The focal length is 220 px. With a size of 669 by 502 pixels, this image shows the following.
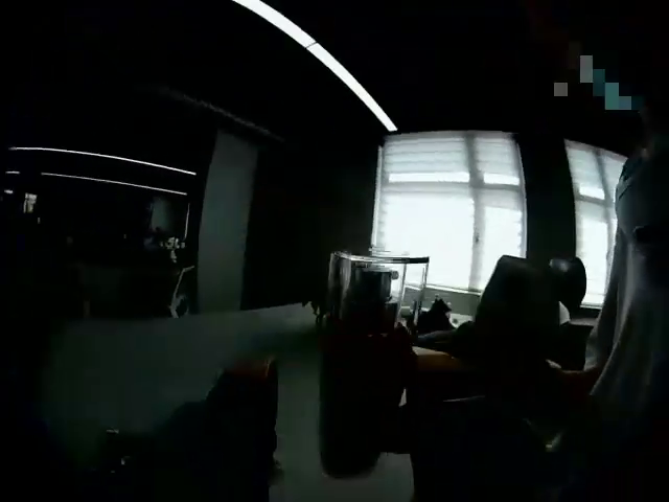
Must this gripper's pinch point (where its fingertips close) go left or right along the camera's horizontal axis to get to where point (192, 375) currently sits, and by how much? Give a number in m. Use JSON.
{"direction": "left", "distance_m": 0.457}

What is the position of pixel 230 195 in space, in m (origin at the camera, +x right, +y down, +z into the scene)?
(-1.360, -0.700, 2.481)

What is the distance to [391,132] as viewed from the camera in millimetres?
2627

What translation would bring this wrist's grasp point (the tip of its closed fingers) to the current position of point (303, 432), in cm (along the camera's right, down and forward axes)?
(-8.2, 38.7, 27.1)

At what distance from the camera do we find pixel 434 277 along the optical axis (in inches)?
90.23

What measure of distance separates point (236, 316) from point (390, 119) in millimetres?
2275

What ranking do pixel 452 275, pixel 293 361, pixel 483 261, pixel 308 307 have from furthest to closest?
pixel 452 275 > pixel 483 261 > pixel 308 307 > pixel 293 361

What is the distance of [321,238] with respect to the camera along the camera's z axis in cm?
293.3

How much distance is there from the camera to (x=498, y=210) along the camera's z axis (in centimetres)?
188.8

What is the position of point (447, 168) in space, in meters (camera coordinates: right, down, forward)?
(1.262, -0.948, 2.218)

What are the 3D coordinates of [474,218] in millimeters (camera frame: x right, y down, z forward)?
(1457, -354, 2053)

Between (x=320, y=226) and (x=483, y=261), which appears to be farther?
(x=320, y=226)

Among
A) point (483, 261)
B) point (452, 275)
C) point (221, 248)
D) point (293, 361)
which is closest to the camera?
point (293, 361)

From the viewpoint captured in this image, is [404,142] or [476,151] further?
[404,142]

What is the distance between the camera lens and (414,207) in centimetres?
245.1

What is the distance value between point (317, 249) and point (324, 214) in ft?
1.544

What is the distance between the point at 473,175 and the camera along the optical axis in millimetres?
2046

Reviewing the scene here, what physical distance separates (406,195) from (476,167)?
928 millimetres

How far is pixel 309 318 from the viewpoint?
1309mm

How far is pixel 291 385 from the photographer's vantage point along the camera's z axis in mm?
597

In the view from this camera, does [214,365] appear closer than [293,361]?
Yes

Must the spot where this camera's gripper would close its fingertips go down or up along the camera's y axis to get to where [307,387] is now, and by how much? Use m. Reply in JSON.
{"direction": "down", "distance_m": 0.382}

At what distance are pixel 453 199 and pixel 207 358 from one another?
8.315 ft

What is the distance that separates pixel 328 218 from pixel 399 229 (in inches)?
37.49

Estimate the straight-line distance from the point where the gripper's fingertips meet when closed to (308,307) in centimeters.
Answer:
146.9

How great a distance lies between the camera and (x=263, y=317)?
1.205 metres

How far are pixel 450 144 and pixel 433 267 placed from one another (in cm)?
147.8
